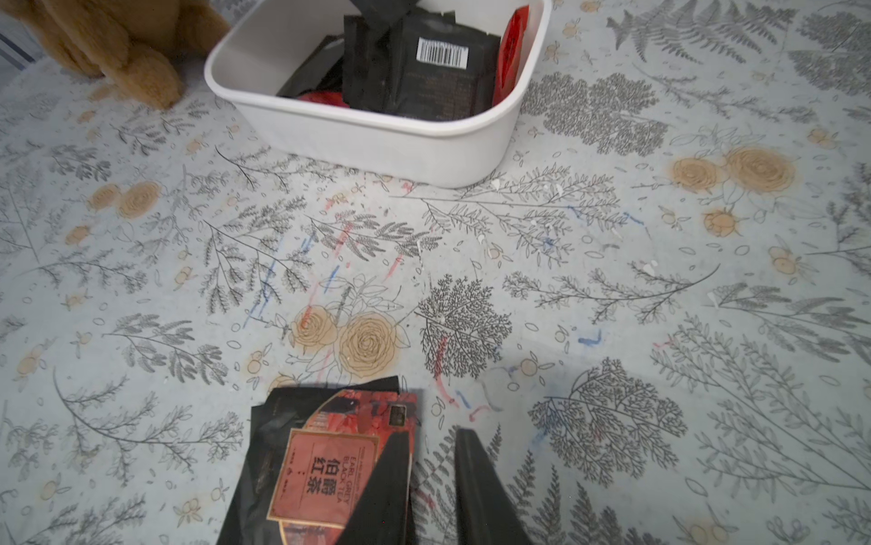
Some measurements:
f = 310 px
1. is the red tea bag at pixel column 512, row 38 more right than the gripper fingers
Yes.
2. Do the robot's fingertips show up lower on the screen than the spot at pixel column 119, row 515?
No.
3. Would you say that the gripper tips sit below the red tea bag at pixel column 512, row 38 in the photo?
Yes.
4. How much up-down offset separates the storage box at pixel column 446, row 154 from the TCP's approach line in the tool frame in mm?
Up: 64 mm.
